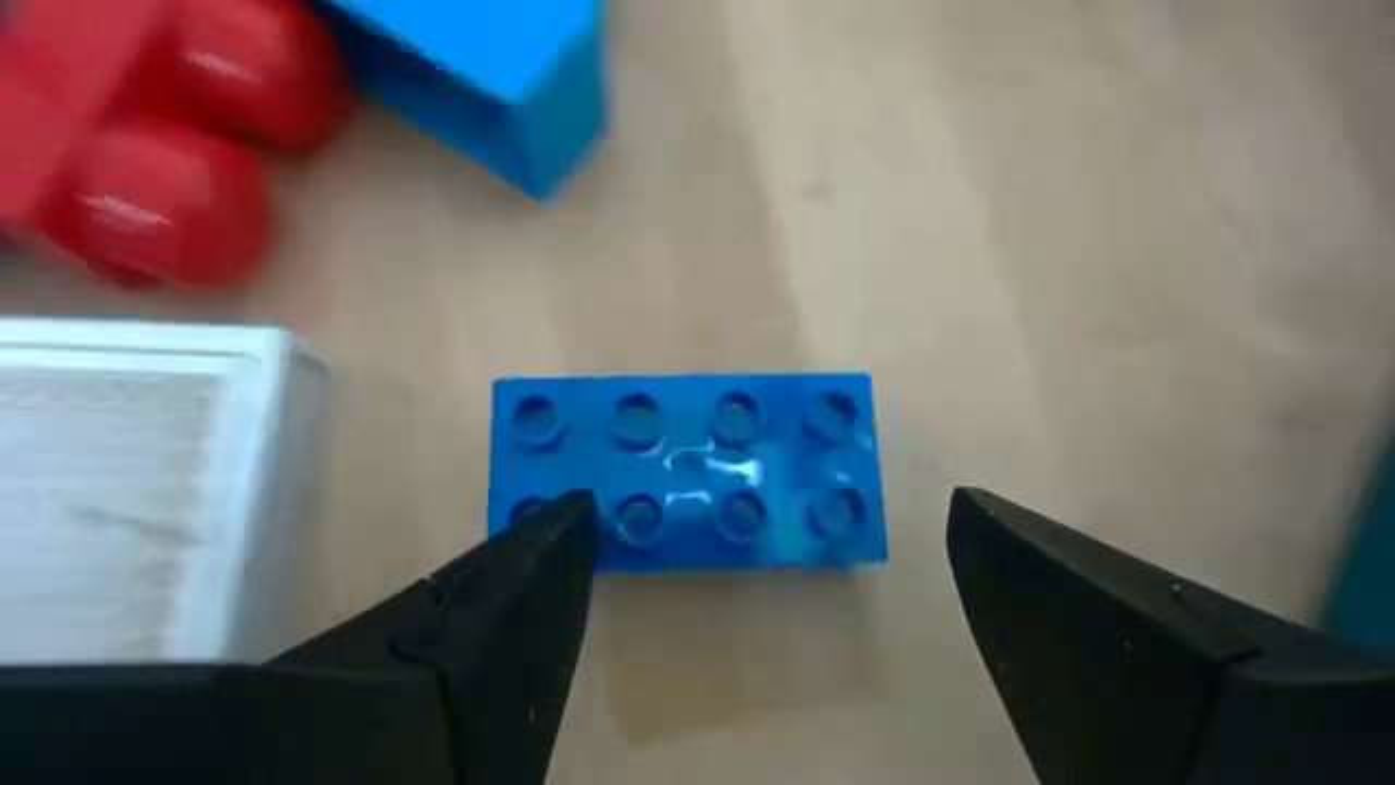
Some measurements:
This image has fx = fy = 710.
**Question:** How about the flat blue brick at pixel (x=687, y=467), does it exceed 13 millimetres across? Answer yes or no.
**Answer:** yes

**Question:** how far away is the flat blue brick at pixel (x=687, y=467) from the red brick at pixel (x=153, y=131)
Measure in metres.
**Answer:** 0.105 metres

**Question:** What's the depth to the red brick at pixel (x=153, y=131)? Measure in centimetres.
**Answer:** 11.6 centimetres

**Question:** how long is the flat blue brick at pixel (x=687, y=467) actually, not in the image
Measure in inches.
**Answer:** 2.5 inches

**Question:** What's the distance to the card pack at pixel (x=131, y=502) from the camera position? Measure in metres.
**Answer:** 0.104 metres

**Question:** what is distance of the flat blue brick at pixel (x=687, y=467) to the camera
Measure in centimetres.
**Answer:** 11.5 centimetres

